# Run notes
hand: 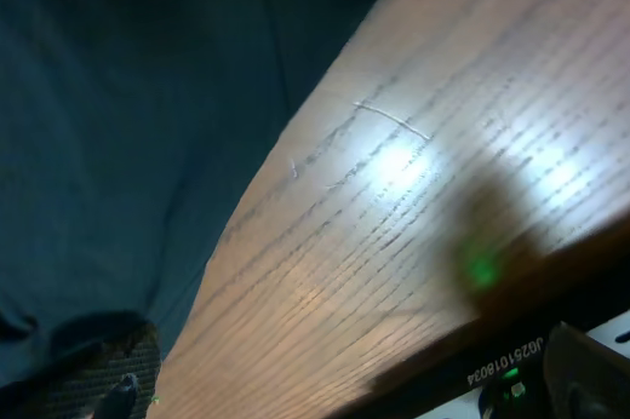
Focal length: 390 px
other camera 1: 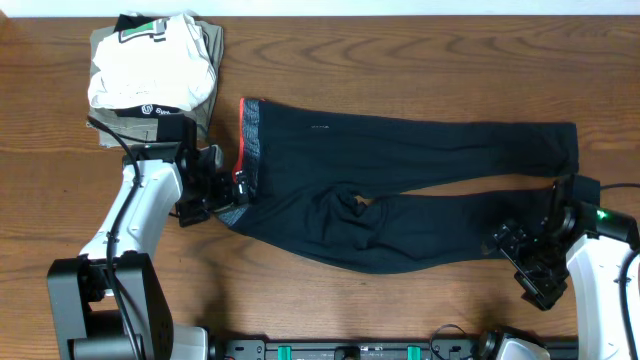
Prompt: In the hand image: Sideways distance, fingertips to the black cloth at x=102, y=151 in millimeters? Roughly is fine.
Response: I need to move sideways to line up with the black cloth at x=102, y=151, and the move is 108 millimeters to the left.

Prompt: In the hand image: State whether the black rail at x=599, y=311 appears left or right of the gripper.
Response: The lateral correction needed for the black rail at x=599, y=311 is to the right.

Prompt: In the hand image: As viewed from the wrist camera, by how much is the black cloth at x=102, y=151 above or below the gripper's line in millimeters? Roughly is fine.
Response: In the wrist view, the vertical jog that puts the tool tip in line with the black cloth at x=102, y=151 is 24 millimeters up.

